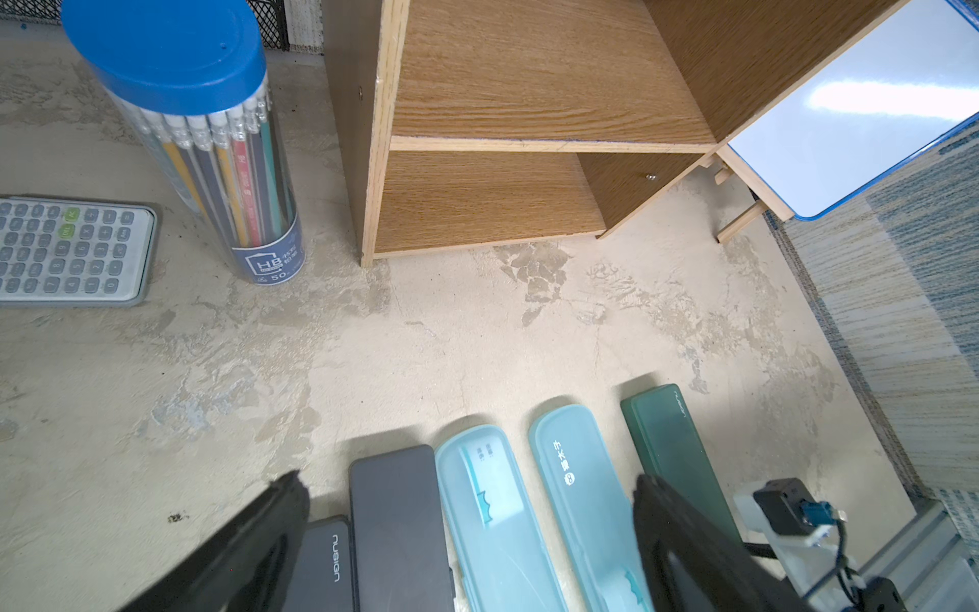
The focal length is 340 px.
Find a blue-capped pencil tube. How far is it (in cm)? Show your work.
Position in the image: (202, 159)
Endpoints: (153, 156), (267, 75)
Size in pixels = √((267 - 153)² + (156 - 75)²) = 140 px
True size ≈ 6.8 cm
Depth = focal length · true size / size in pixels = 340 · 6.8 / 140 = 16.5 cm
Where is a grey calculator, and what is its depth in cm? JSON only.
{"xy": [68, 249], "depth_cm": 26.3}
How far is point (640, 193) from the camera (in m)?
0.392
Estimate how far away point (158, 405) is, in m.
0.260
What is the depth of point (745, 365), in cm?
47.8
